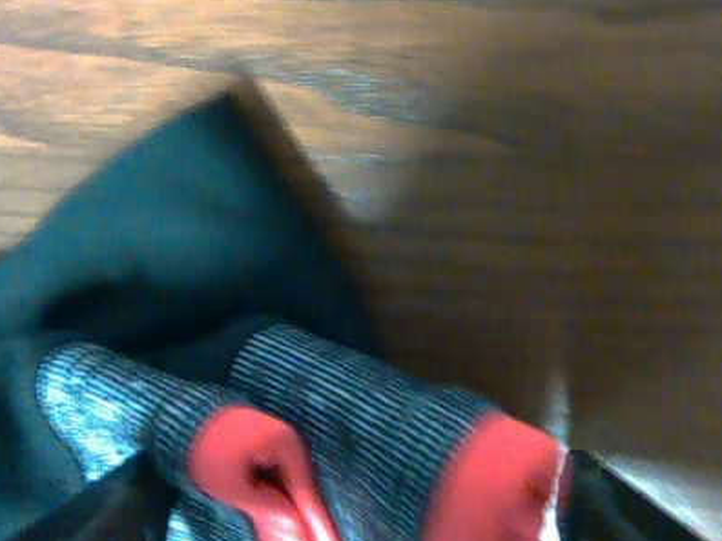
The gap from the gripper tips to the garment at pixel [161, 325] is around 0.055m.
